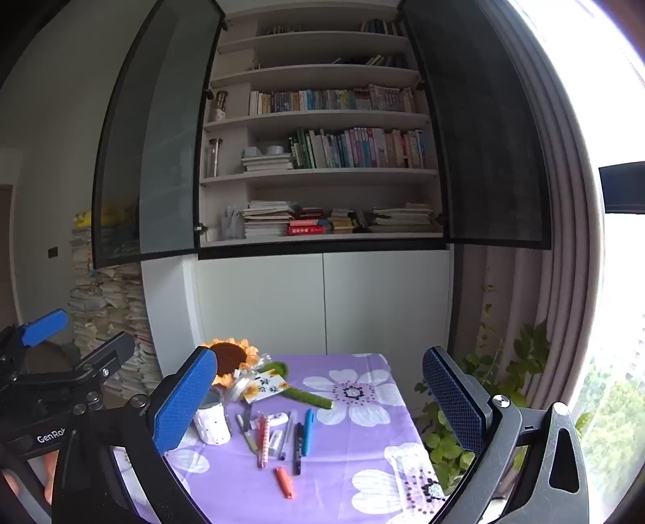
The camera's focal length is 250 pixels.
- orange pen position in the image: (x=284, y=482)
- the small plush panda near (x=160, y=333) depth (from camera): small plush panda not visible
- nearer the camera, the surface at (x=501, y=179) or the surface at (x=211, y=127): the surface at (x=501, y=179)
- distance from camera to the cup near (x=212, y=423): 36 centimetres
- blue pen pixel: (x=308, y=431)
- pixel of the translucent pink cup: no translucent pink cup in view
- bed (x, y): can't see any bed
